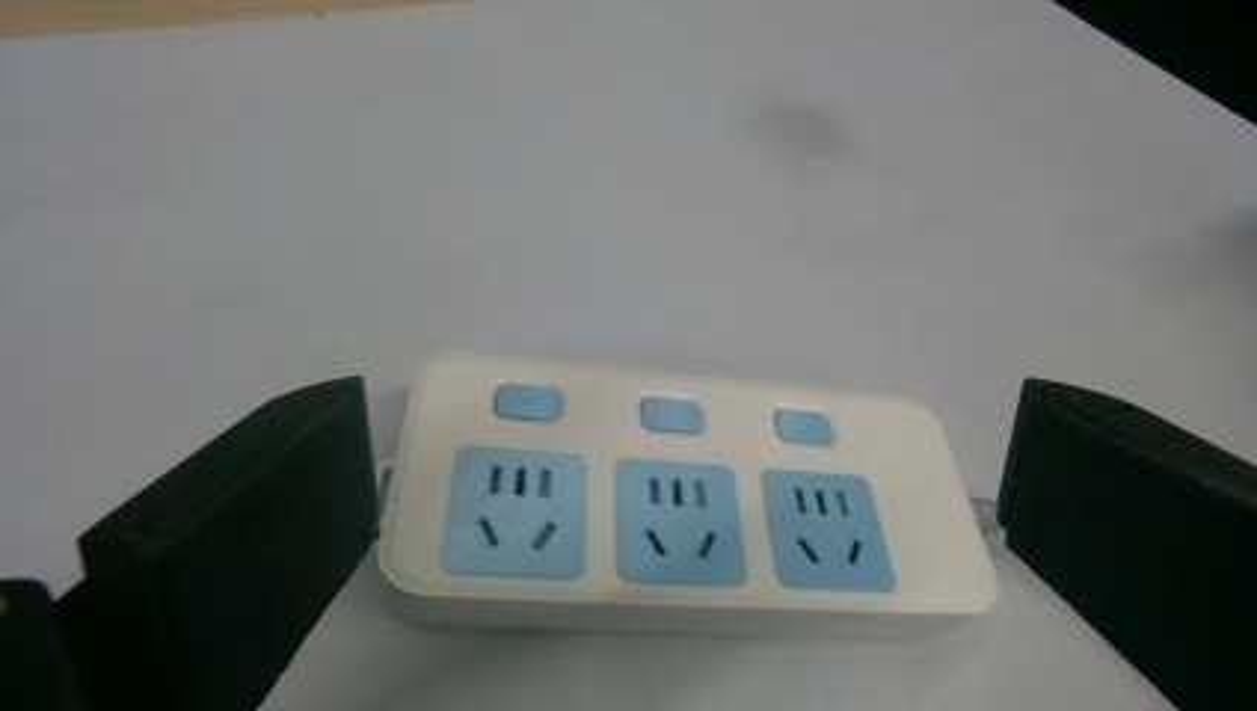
the power strip grasp width - 7.4 centimeters.
the power strip length - 16.5 centimeters.
